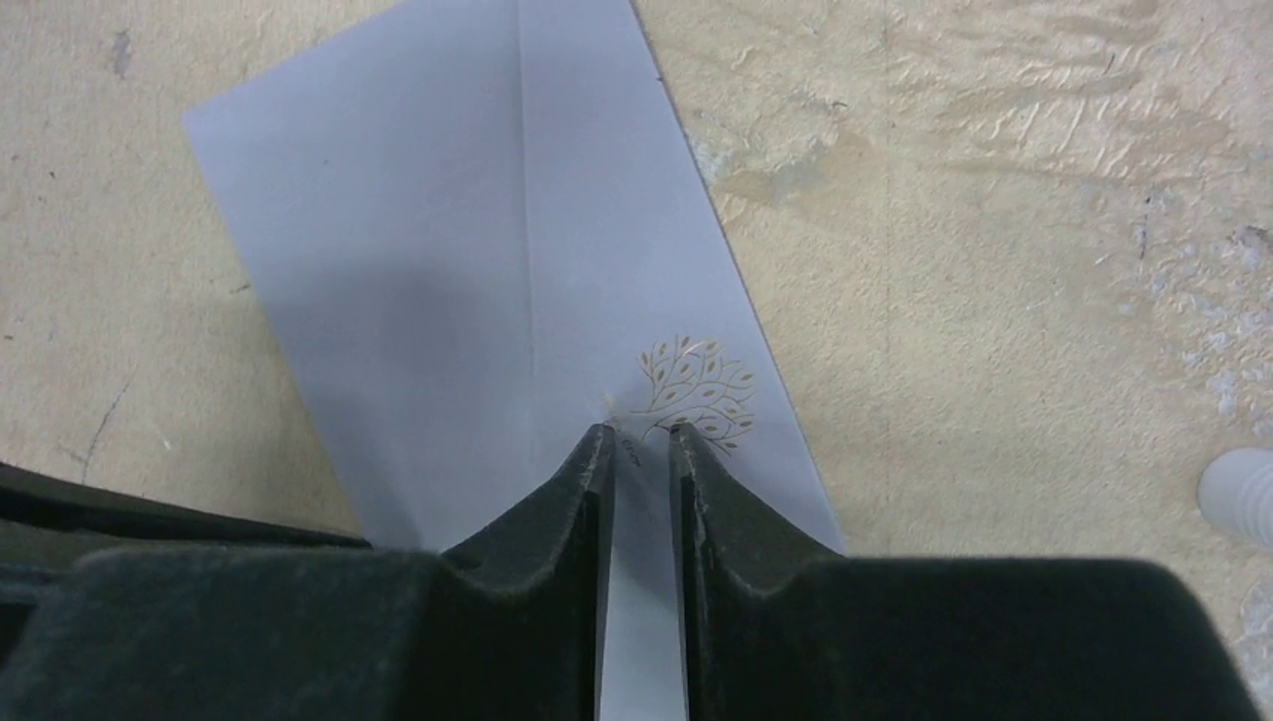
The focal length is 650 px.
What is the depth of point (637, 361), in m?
0.152
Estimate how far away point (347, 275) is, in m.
0.156
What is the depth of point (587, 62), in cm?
14.8
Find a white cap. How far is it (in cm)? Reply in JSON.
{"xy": [1240, 496], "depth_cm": 13.7}
